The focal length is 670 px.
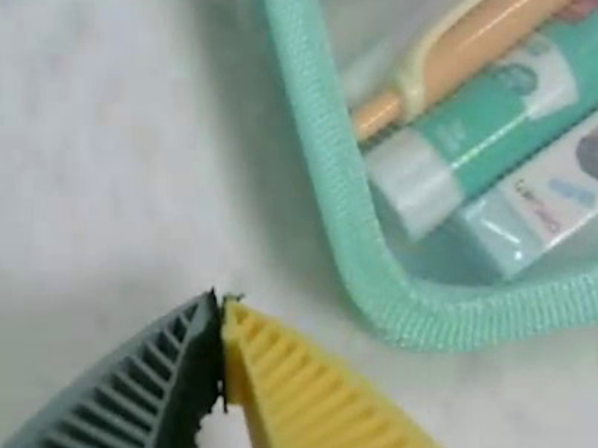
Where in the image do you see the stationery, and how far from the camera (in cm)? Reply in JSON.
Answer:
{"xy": [529, 49], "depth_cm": 16.0}

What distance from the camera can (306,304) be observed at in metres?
0.165

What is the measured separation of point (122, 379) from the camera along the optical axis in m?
0.105

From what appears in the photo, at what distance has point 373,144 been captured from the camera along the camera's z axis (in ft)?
0.529

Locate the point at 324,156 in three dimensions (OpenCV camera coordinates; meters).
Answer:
(0.006, -0.016, 0.156)

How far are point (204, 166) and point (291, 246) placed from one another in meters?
0.030

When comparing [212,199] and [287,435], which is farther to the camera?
[212,199]

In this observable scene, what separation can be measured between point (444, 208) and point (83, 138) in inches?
3.62

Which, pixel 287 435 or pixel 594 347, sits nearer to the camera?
pixel 287 435

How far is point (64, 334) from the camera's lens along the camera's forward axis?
16.3cm

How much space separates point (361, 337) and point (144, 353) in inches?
2.55

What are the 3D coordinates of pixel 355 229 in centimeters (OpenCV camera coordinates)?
(1.3, 0.1, 15.4)

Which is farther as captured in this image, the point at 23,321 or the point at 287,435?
the point at 23,321

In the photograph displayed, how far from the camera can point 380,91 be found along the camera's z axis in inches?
6.31

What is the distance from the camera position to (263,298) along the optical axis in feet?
0.543

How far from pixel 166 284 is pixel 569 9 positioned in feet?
0.385

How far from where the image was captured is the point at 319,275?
165 millimetres

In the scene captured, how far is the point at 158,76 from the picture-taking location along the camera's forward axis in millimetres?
172
